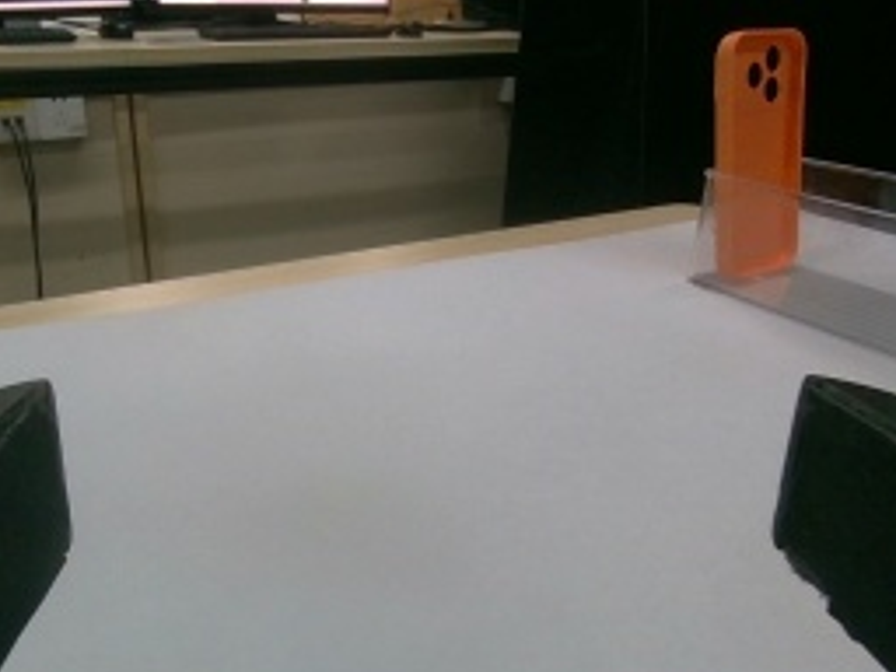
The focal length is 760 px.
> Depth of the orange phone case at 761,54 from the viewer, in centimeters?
About 45.8 centimeters from the camera.
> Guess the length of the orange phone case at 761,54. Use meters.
About 0.147 meters, I think.
